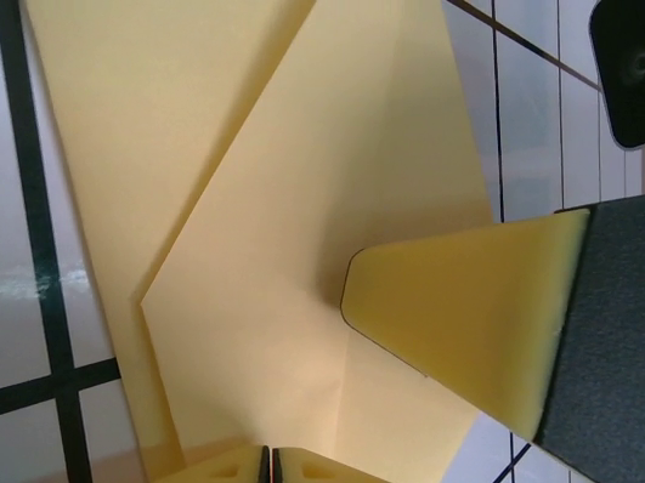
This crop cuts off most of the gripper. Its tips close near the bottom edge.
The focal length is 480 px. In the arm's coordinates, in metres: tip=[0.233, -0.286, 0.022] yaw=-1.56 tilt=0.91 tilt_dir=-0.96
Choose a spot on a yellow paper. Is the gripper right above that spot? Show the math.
Yellow paper: at (154, 81)
Where the gripper would land: (225, 453)
Gap right in the image ≈ -0.018 m
Gap up in the image ≈ 0.074 m
Image right, in the arm's axes = (cos(yaw), sin(yaw)) = (cos(-1.56), sin(-1.56)) = (0.011, -1.000)
Image up, in the arm's axes = (-sin(yaw), cos(yaw)) = (1.000, 0.011)
Move = gap right · image right + gap up · image up = -0.018 · (0.011, -1.000) + 0.074 · (1.000, 0.011) = (0.074, 0.019) m
New position = tip + move = (0.233, -0.286) + (0.074, 0.019) = (0.307, -0.267) m
Length of the move = √(0.074² + 0.019²) = 0.076 m
Lined up (within 0.02 m)? 0.076 ≥ 0.02, so no
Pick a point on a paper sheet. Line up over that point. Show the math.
Paper sheet: at (352, 154)
Where the gripper would land: (225, 453)
Gap right in the image ≈ 0.035 m
Gap up in the image ≈ 0.070 m
Image right, in the arm's axes = (cos(yaw), sin(yaw)) = (cos(-1.56), sin(-1.56)) = (0.011, -1.000)
Image up, in the arm's axes = (-sin(yaw), cos(yaw)) = (1.000, 0.011)
Move = gap right · image right + gap up · image up = 0.035 · (0.011, -1.000) + 0.070 · (1.000, 0.011) = (0.070, -0.034) m
New position = tip + move = (0.233, -0.286) + (0.070, -0.034) = (0.303, -0.320) m
Length of the move = √(0.070² + (-0.034)²) = 0.078 m
Already lined up (within 0.02 m)? 0.078 ≥ 0.02, so no
